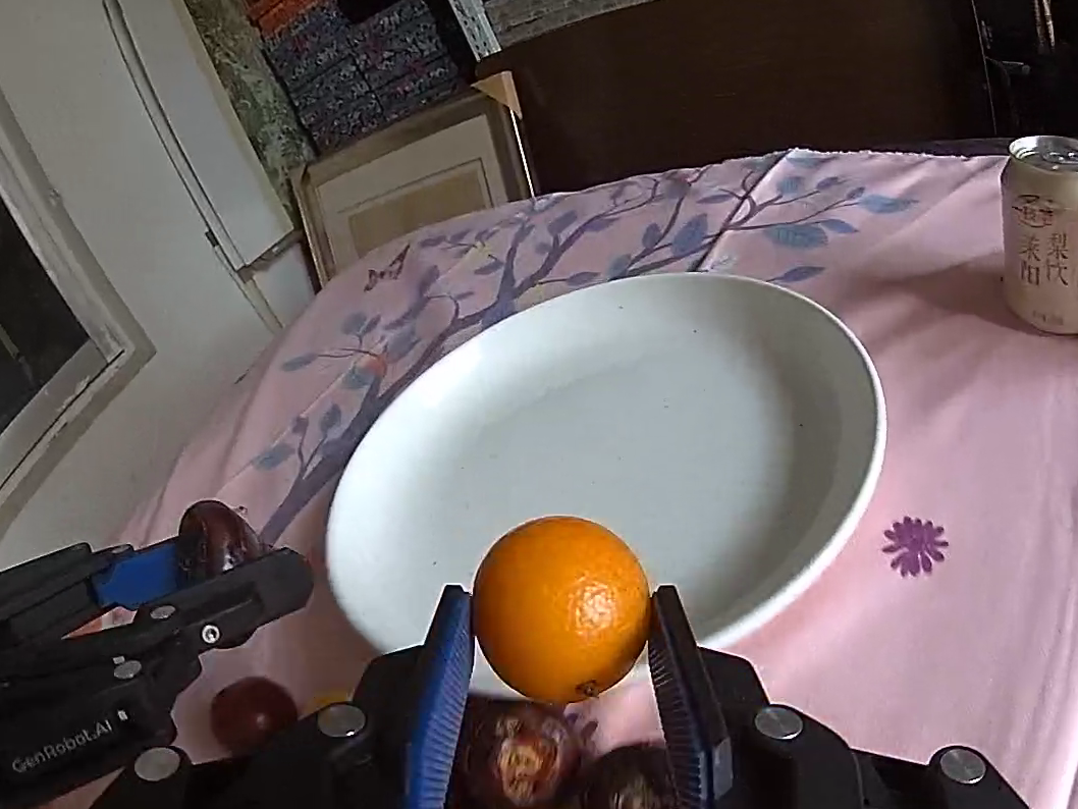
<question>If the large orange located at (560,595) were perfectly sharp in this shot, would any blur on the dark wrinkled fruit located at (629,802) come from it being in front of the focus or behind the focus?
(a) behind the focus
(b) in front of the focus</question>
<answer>(a)</answer>
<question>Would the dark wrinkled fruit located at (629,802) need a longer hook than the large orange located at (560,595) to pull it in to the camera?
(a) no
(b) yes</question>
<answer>(b)</answer>
